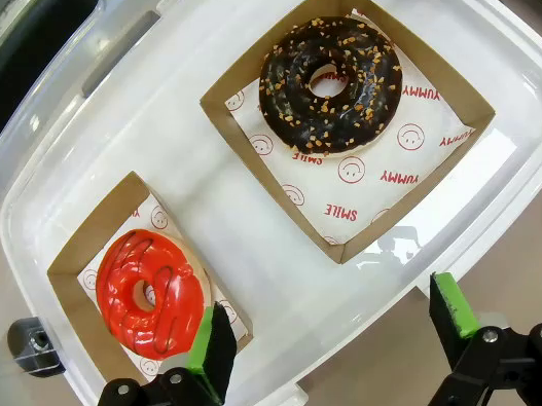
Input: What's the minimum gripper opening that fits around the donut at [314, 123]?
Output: 8.9 cm
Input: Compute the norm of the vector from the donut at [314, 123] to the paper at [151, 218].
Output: 14.0 cm
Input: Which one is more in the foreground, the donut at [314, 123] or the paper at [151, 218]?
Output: the donut
